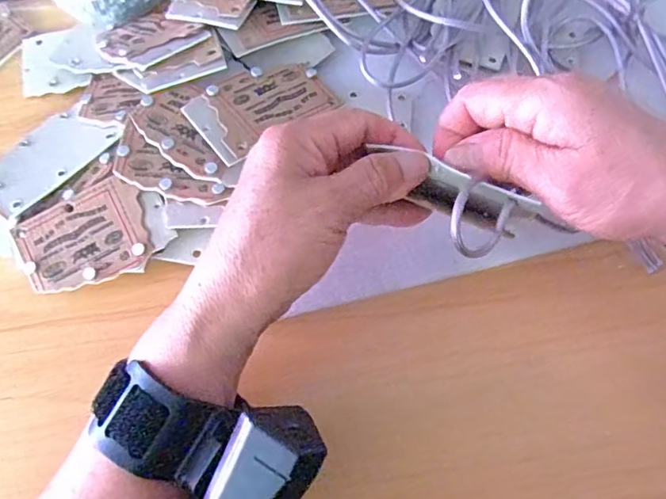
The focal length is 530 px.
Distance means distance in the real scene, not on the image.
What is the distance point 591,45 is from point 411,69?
0.390 ft

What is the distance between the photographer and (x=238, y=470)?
7.93 inches

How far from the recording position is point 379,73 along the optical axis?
32.3cm

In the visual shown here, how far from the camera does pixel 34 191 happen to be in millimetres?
314

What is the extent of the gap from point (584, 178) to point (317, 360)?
0.529ft

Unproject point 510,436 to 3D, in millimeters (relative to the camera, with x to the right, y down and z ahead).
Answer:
(94, 99, 278)

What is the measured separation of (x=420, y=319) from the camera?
0.293m

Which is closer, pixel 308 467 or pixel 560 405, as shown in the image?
pixel 308 467

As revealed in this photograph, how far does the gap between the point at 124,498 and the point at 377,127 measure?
0.629 ft

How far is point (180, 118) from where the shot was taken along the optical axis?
31.1 centimetres

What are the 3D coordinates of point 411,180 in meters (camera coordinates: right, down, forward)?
(0.037, -0.032, 0.245)

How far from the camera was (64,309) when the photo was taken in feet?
1.009

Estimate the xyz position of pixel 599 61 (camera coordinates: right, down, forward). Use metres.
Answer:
(0.168, -0.119, 0.333)

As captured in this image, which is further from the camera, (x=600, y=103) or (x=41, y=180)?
(x=41, y=180)

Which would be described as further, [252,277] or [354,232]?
[354,232]

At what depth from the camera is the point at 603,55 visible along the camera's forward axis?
0.333 metres

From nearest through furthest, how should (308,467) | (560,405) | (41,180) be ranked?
1. (308,467)
2. (560,405)
3. (41,180)

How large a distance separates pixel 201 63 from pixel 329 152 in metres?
0.133

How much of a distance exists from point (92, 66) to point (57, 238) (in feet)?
0.414

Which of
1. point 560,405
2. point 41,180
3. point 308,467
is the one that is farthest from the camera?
point 41,180

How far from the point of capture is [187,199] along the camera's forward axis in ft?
0.985

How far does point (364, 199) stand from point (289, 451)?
0.106 meters

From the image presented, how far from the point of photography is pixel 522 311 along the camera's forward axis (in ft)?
0.969
